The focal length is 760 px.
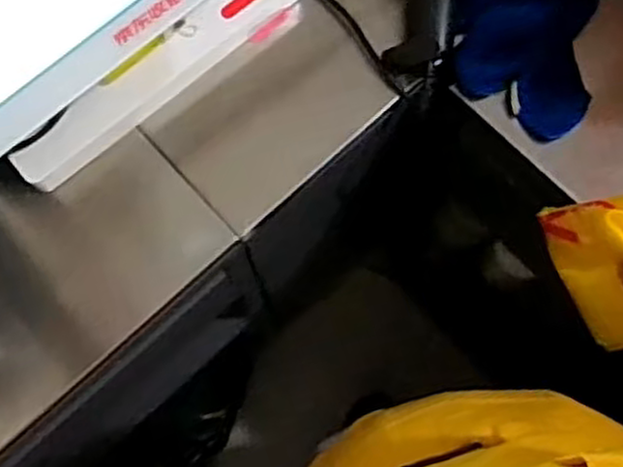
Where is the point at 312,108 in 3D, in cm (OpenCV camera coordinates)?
(0.1, -10.2, 60.8)

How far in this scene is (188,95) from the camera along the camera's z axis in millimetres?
580

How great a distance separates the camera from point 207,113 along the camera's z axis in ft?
1.94

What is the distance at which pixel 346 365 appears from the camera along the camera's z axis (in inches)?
50.90

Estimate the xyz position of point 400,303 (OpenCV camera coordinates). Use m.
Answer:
(0.144, 0.111, 1.239)

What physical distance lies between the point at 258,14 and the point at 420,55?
0.13 metres

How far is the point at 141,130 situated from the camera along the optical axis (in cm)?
57.0

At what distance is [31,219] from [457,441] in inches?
18.94

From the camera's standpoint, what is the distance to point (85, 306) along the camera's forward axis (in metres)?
0.78

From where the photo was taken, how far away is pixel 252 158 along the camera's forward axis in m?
0.61

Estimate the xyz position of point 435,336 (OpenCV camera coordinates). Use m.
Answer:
(0.200, 0.165, 1.231)

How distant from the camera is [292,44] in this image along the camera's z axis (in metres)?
0.58

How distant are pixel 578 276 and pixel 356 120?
20.8 cm

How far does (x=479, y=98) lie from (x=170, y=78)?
9.29 inches

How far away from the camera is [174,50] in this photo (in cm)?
55.7

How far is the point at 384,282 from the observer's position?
4.045ft

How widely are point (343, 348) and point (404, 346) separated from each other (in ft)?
0.34
